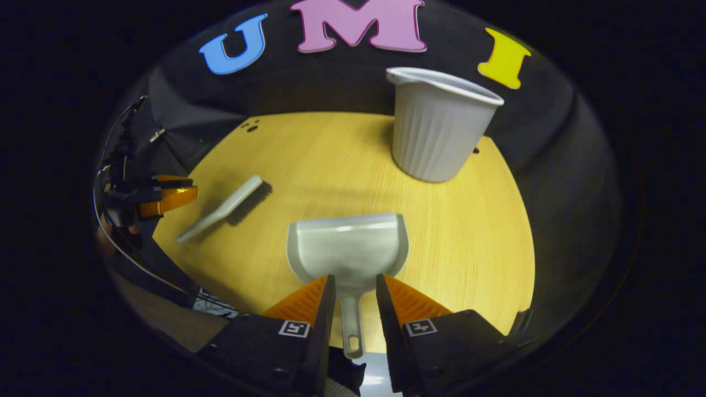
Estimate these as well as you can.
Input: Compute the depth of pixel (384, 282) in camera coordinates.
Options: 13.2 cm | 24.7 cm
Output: 13.2 cm
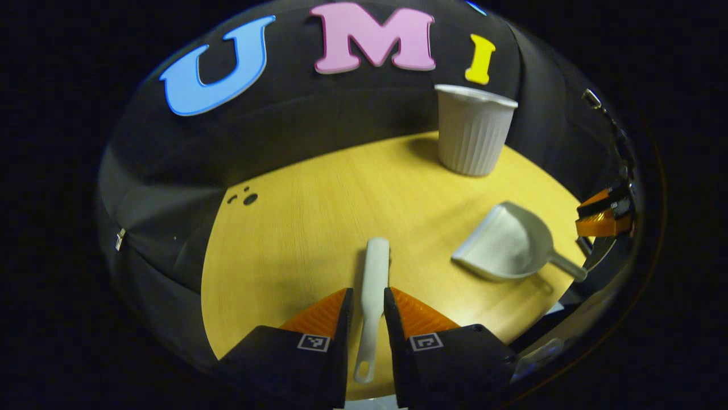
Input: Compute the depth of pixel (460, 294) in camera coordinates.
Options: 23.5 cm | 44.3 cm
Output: 23.5 cm
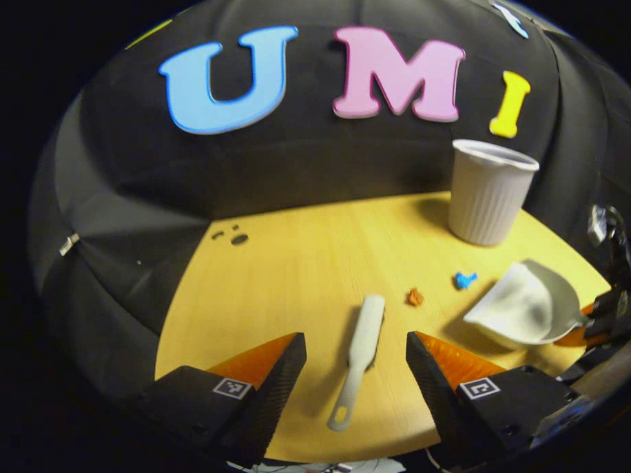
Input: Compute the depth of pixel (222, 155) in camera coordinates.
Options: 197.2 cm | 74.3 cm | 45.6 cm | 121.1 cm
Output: 45.6 cm
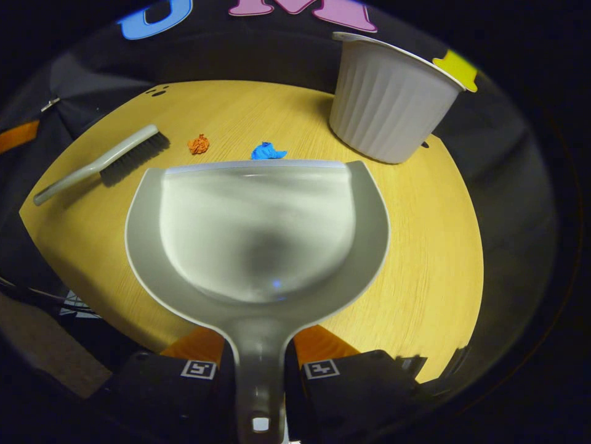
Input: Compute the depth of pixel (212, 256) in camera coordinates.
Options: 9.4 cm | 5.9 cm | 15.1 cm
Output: 15.1 cm
